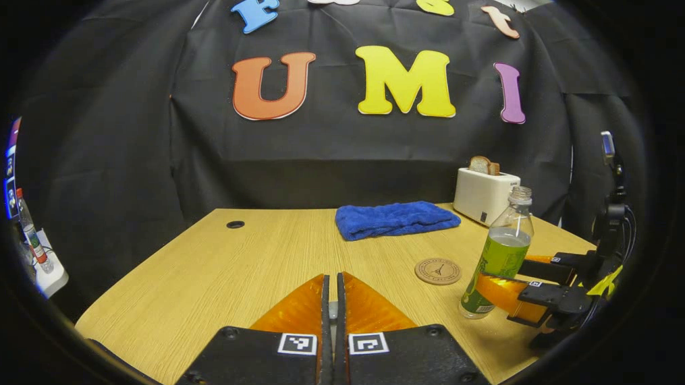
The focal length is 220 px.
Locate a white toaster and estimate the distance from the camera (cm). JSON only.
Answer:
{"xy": [485, 194], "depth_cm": 48.7}

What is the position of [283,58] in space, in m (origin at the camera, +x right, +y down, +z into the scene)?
(-0.194, -0.518, 0.585)

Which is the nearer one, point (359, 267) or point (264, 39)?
point (359, 267)

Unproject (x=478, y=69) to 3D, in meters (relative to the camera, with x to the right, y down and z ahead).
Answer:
(0.515, -0.509, 0.557)

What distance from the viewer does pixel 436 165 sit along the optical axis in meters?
0.639

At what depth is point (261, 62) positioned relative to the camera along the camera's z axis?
58.4cm

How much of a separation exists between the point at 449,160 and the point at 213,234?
28.94 inches

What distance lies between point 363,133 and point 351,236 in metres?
0.348

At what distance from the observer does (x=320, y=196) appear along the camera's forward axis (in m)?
0.671

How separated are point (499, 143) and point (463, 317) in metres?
0.691

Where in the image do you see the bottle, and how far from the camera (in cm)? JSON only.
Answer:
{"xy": [499, 261], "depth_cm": 17.8}

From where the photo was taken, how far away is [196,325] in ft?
0.602

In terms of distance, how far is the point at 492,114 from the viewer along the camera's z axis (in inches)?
23.38

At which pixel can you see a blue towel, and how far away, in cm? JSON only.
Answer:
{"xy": [395, 219], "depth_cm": 50.0}

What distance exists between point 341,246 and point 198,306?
1.039ft

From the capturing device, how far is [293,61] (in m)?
0.586

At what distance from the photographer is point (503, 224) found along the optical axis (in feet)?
0.609

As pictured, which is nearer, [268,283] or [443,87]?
[268,283]

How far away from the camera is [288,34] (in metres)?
0.564

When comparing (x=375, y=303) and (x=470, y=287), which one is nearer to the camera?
(x=375, y=303)

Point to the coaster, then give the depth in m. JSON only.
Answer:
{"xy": [438, 271], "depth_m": 0.341}
